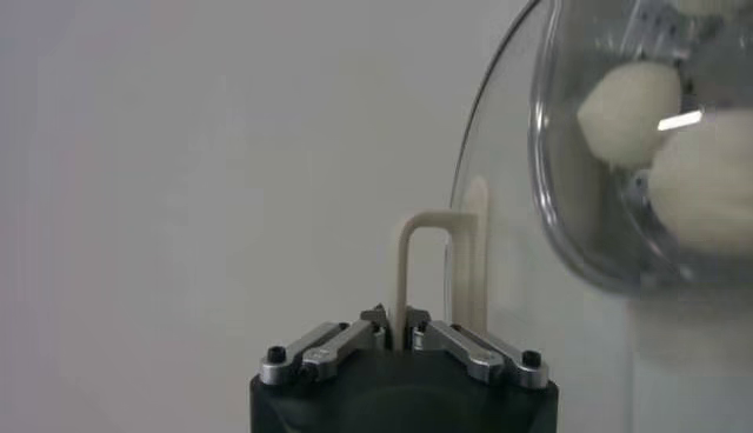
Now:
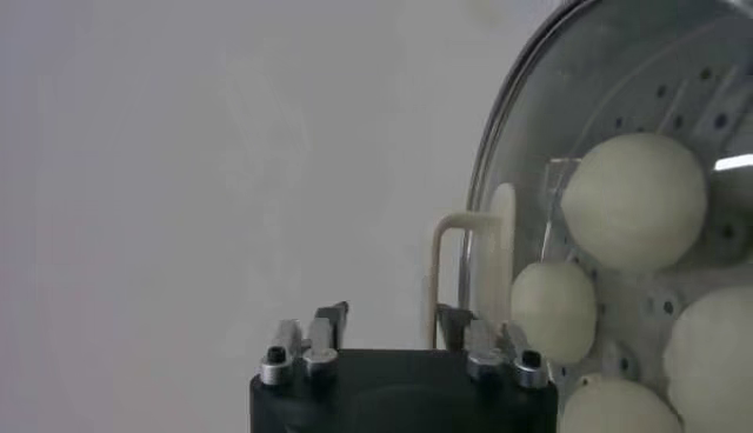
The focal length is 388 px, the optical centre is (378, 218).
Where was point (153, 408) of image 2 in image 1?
[219, 285]
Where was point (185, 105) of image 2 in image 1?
[251, 0]
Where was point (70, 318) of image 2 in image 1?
[144, 199]
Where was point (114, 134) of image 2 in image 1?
[186, 29]
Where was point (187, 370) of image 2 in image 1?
[251, 249]
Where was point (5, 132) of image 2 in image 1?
[89, 29]
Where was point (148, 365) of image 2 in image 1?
[215, 244]
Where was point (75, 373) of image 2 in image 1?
[149, 250]
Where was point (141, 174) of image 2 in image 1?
[210, 66]
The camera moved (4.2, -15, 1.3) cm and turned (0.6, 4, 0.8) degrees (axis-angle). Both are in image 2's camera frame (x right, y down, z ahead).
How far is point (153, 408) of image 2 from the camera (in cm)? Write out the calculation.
Same point in image 1: (219, 285)
Lens distortion: small
With the camera's turn undone = (219, 285) rotated by (-0.6, -4, -0.8) degrees = (187, 294)
Parallax in y = 294 − 408 = -114 px
Pixels from centre = 294 − 218 = 76 px
Depth = (focal length × move down − pixels from centre × move ahead) ÷ parallax = (388 × (-15) − 76 × 1.3) ÷ (-114) = (-5820 − 98.8) ÷ (-114) = -5918.8 ÷ (-114) = 51.9 cm
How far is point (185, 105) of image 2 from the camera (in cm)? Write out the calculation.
Same point in image 1: (251, 0)
Lens distortion: small
With the camera's turn undone = (251, 0) rotated by (-0.6, -4, -0.8) degrees = (218, 2)
Parallax in y = 2 − 105 = -103 px
Pixels from centre = 2 − 218 = -216 px
Depth = (focal length × move down − pixels from centre × move ahead) ÷ parallax = (388 × (-15) − (-216) × 1.3) ÷ (-103) = (-5820 − (-280.8)) ÷ (-103) = -5539.2 ÷ (-103) = 53.8 cm
